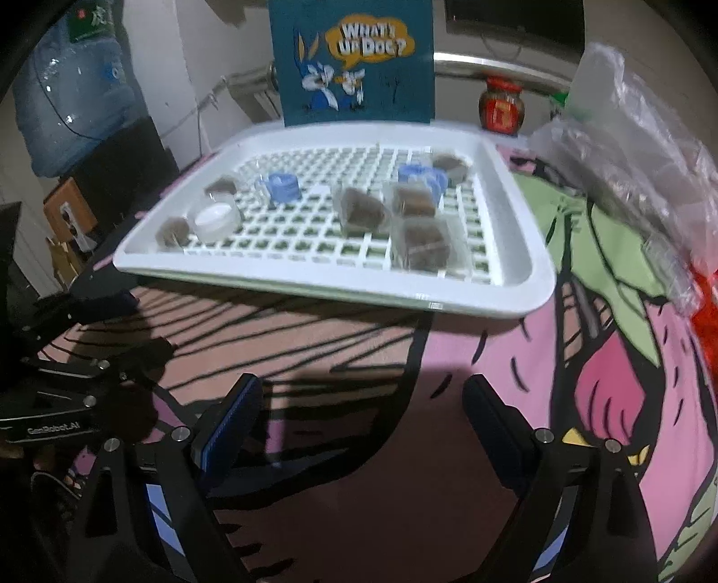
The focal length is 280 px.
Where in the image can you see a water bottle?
(72, 94)

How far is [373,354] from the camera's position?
135 millimetres

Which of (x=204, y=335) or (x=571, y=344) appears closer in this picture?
(x=571, y=344)

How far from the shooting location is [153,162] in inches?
15.33

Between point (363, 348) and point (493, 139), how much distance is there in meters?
0.41

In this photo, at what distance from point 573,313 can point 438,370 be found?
0.10m

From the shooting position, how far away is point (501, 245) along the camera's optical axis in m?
0.16

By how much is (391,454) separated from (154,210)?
280 millimetres

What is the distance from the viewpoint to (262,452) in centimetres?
10.6

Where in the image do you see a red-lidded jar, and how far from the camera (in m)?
[501,106], 0.328 m

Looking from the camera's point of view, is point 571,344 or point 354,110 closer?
point 571,344

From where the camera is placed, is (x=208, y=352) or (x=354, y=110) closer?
(x=208, y=352)

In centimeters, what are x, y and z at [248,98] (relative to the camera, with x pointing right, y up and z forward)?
(-27.5, 49.3, 49.7)

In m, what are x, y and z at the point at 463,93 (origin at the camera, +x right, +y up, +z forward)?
(0.196, 0.395, 0.388)

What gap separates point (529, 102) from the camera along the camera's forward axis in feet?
1.15

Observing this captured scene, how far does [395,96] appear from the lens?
0.34 m

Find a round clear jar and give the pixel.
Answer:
[218, 220]

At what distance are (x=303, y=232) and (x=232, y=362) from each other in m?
0.10

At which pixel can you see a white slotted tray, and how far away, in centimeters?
(516,287), 11.0 centimeters

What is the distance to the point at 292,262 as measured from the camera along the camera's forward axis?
126 millimetres

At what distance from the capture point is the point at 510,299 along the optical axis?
106 millimetres
